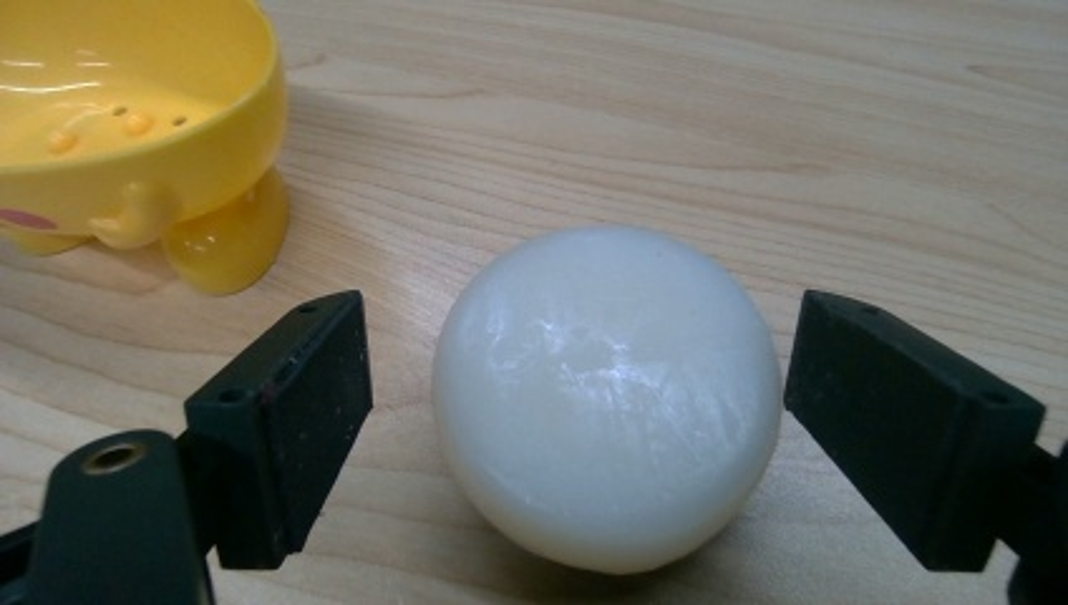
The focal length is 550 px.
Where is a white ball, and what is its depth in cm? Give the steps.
Pixel: (605, 366)
Endpoints: (434, 400), (779, 400)
Span in the image = 779 − 434 = 345 px
Real span ≈ 6.1 cm
Distance = focal length × real span ÷ span in the image = 550 × 6.1 ÷ 345 = 9.7 cm
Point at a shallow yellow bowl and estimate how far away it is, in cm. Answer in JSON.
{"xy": [142, 81], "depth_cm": 15.9}
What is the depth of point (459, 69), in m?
0.20
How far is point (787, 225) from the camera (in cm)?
15.5
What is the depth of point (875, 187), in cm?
16.1
